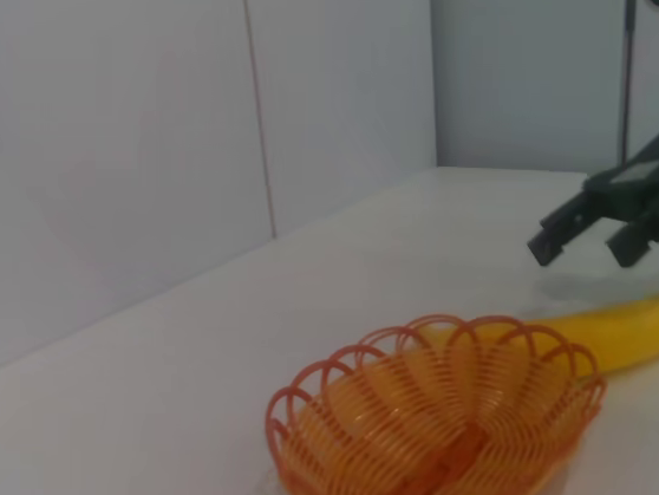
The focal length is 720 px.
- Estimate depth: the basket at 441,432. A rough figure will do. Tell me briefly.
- The distance between the lens and the basket at 441,432 is 35 cm.
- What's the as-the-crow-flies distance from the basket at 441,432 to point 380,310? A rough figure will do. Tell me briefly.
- The distance separating the basket at 441,432 and point 380,310 is roughly 19 cm.
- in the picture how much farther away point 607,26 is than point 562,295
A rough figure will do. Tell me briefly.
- Point 607,26 is farther from the camera than point 562,295 by 29 cm.
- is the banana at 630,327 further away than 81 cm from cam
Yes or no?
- no
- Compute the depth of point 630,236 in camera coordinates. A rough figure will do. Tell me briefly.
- From where the picture was taken, point 630,236 is about 45 cm away.
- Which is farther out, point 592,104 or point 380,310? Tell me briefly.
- Of point 592,104 and point 380,310, the more distant from the viewpoint is point 592,104.
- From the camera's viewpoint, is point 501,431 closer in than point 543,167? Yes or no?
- yes
